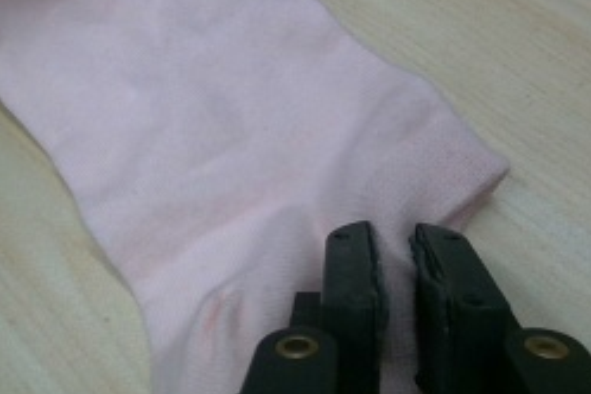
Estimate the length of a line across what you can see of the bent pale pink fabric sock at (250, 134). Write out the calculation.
Physical size ~ 7.2 cm
Endpoints: (86, 222), (385, 62)
Size in pixels = sqrt((385 - 86)**2 + (222 - 62)**2) = 339 px
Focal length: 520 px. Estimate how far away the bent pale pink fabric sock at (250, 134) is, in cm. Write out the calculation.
Depth = focal length * physical size / size in pixels = 520 * 7.2 / 339 = 11.0 cm
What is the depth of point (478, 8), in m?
0.14
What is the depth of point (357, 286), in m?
0.08
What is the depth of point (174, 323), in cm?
9.6
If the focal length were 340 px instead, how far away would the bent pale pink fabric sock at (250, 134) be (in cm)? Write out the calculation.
Depth = focal length * physical size / size in pixels = 340 * 7.2 / 339 = 7.2 cm
